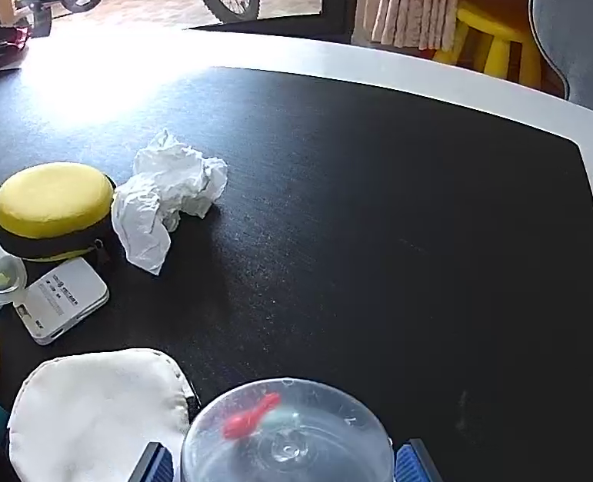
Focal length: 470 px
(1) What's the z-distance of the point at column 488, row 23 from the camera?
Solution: roughly 111.6 cm
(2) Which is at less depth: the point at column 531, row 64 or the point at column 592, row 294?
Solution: the point at column 592, row 294
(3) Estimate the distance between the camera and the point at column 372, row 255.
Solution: roughly 25.2 cm
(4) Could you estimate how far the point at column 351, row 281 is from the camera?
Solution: roughly 23.9 cm
